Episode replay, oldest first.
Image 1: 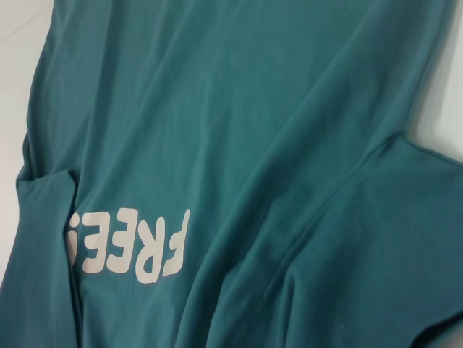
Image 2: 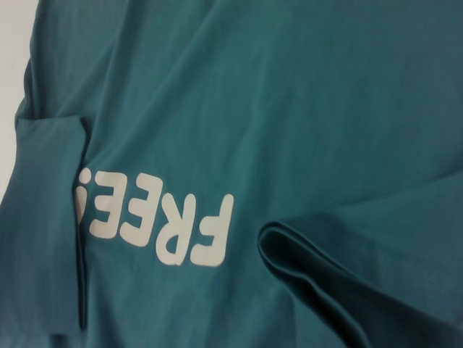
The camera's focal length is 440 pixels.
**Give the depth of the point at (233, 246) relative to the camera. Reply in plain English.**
27.1 cm.

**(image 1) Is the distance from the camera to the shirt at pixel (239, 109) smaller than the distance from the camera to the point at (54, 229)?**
Yep.

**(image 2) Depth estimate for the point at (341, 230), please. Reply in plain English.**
About 23.2 cm.

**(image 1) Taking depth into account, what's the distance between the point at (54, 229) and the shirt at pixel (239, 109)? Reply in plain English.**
Best guess: 23.8 cm.

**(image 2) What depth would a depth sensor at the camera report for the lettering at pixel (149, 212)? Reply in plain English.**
Somewhere near 33.1 cm.

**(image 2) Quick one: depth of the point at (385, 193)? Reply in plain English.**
Close to 22.5 cm.

